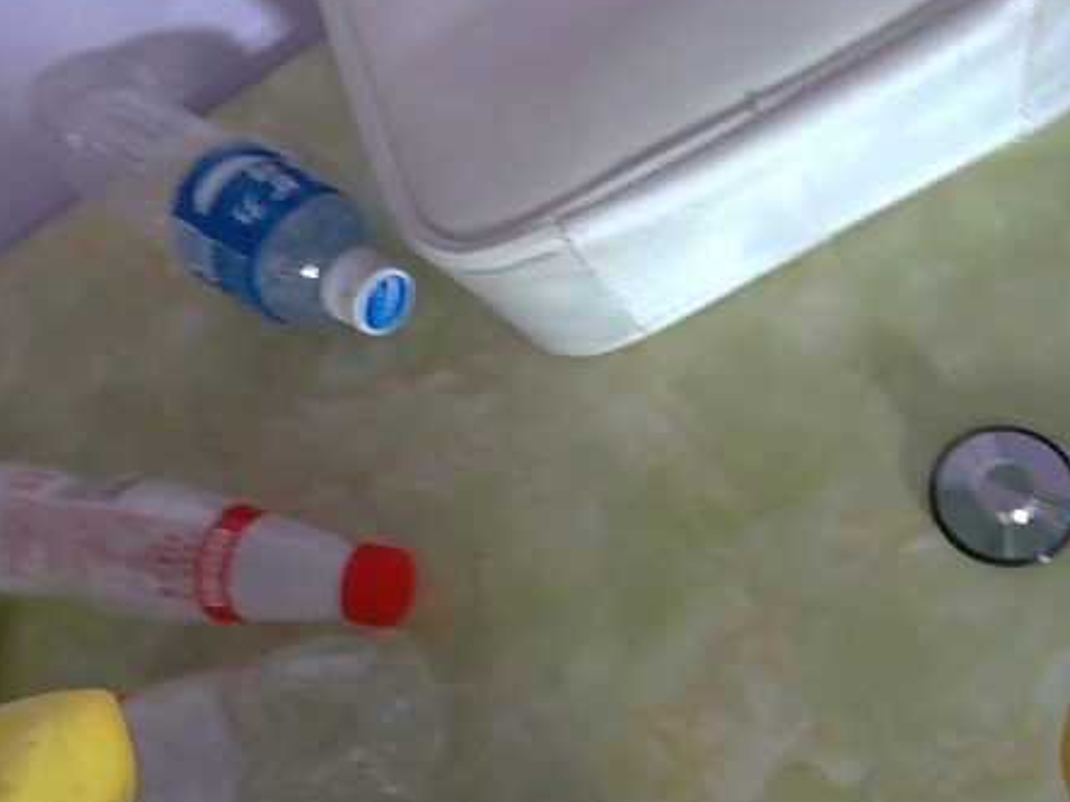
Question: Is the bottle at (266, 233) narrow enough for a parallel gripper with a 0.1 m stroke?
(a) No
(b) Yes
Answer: b

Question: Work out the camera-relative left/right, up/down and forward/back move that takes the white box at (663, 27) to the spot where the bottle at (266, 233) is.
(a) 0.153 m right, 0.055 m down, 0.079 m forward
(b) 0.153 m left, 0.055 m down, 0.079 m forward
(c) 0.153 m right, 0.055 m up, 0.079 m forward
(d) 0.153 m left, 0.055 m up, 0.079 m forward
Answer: b

